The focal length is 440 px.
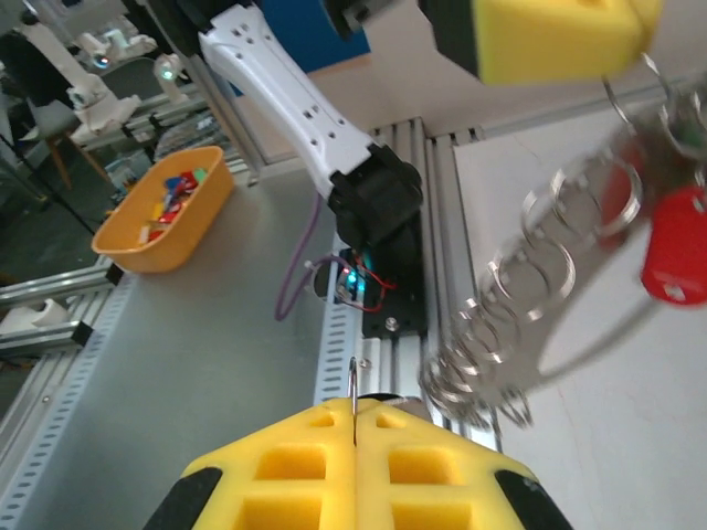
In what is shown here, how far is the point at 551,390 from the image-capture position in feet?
1.198

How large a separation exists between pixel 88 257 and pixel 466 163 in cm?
247.1

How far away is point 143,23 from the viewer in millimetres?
948

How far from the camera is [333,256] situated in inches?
21.95

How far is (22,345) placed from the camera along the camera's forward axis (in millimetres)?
637

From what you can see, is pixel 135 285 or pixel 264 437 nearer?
pixel 264 437

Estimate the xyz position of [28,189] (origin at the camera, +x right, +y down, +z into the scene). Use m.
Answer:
(-2.327, -0.545, 3.094)

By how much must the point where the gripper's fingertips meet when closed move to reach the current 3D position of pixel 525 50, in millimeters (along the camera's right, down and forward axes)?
(42, -87, 13)

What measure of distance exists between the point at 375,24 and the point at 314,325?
424 millimetres

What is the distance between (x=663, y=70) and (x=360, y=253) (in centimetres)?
55.7

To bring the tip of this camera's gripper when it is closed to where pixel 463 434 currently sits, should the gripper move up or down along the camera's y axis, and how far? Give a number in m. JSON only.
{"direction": "down", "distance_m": 0.110}

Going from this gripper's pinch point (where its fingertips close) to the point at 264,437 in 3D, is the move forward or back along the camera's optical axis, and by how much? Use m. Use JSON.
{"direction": "back", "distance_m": 0.021}

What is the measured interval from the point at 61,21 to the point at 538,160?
2.456 feet

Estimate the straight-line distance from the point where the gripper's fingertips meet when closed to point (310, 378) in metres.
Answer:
0.374

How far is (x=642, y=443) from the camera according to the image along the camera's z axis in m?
0.318

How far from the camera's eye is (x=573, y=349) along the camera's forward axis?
381 mm

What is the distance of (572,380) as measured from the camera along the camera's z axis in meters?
0.364

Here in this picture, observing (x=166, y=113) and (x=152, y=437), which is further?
(x=166, y=113)

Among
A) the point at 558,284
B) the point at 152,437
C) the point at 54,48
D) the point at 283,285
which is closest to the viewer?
the point at 558,284

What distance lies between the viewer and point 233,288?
59.0cm

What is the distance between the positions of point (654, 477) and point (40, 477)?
0.606 m

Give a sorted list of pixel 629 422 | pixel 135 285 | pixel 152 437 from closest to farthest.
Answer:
pixel 629 422
pixel 152 437
pixel 135 285

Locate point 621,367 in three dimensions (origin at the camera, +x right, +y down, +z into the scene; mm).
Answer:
(225, 85, 358)

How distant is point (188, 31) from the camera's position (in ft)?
1.351

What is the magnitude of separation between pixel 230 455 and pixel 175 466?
0.444 meters

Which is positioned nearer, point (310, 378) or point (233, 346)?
point (310, 378)

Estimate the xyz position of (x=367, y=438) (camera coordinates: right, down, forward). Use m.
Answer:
(0.003, 0.029, 0.072)
